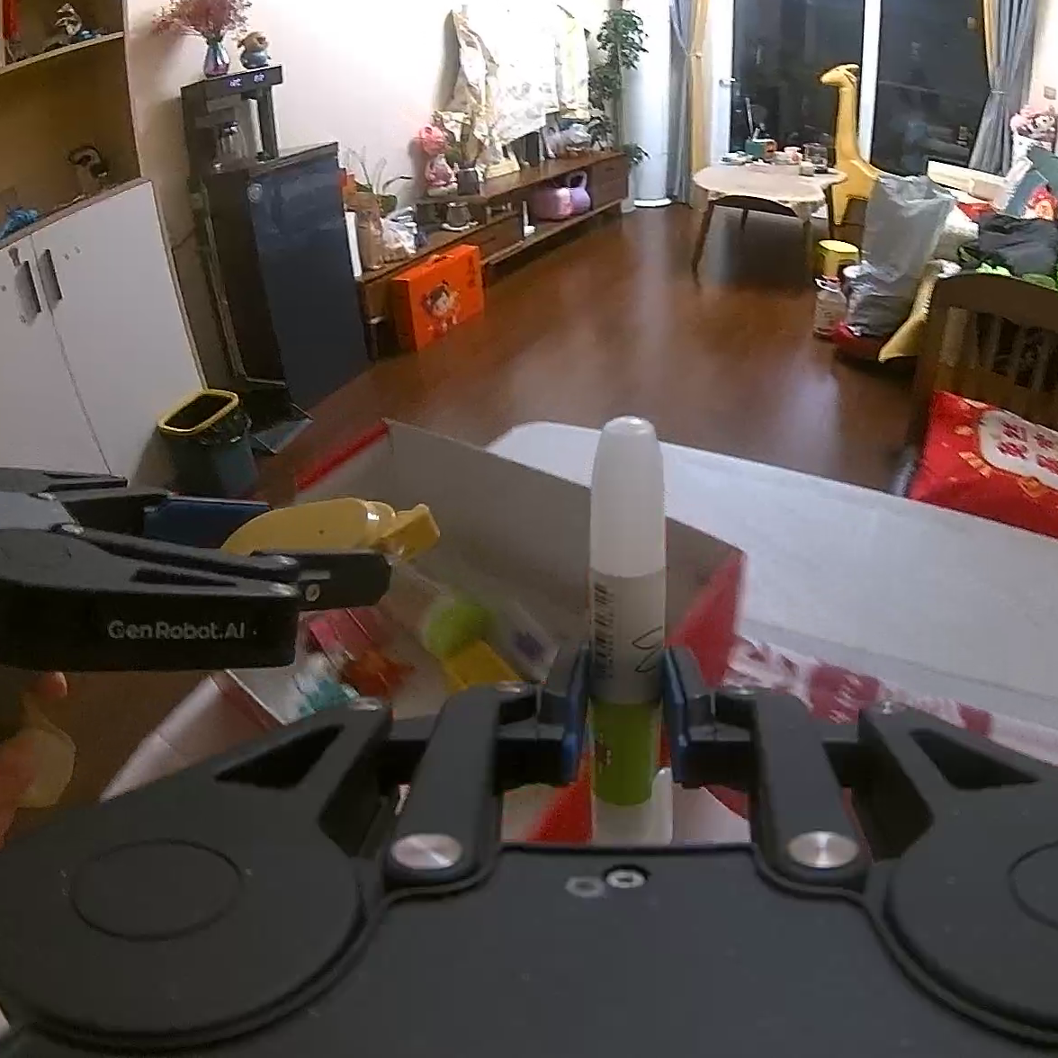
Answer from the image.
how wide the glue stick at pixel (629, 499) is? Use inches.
That'd be about 0.6in.

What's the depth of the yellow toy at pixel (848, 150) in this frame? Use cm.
I'd estimate 379.0cm.

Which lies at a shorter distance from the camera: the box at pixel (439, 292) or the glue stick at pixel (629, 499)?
Pretty sure it's the glue stick.

